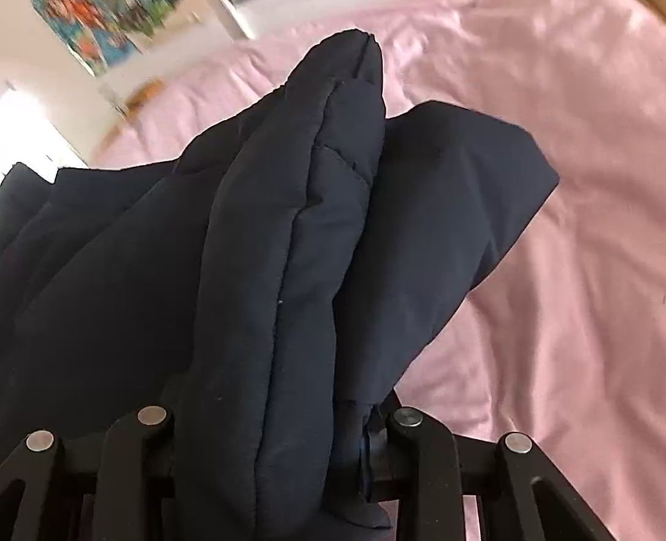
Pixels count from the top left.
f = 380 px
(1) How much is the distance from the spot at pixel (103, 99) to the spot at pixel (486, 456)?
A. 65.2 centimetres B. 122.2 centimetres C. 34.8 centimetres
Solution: B.
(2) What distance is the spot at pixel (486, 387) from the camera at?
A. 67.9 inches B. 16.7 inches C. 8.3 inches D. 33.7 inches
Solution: C.
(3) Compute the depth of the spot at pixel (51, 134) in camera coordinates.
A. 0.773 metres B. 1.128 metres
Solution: B.
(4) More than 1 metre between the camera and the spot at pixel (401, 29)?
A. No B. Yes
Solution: A.
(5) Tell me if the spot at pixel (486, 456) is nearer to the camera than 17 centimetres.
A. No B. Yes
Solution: B.
